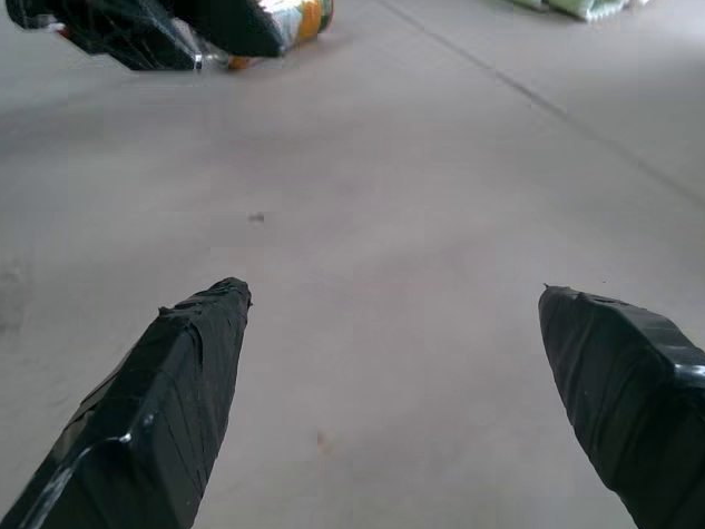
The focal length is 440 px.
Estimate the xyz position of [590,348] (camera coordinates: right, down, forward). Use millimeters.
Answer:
(44, 15, 80)

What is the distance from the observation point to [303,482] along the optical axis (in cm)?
12.6

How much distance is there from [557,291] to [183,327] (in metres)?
0.076

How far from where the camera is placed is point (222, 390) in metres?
0.083

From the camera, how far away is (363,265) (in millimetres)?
192

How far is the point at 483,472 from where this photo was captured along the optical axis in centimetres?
11.4

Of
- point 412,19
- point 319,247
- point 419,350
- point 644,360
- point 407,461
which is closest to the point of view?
point 644,360

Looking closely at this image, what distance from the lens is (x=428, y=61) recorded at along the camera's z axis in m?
0.334

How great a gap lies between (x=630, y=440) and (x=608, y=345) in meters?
0.015

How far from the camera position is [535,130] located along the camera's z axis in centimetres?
26.1

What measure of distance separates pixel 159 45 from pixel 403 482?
155 millimetres

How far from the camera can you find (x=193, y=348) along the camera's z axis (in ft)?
0.231

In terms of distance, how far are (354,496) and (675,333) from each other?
0.302 feet

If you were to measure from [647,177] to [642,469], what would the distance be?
8.16 inches

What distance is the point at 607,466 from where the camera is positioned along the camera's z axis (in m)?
0.074

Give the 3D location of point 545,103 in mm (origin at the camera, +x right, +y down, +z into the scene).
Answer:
(124, -104, 282)

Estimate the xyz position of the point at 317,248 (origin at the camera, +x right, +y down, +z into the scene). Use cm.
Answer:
(-1.6, -0.7, 19.9)

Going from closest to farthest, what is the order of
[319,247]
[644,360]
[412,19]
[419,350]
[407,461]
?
[644,360], [407,461], [419,350], [319,247], [412,19]

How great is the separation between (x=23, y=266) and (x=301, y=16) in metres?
0.266

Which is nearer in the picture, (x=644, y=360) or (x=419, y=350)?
(x=644, y=360)

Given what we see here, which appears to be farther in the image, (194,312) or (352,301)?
(352,301)

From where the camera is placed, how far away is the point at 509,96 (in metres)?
0.291

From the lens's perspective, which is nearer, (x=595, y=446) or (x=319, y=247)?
(x=595, y=446)
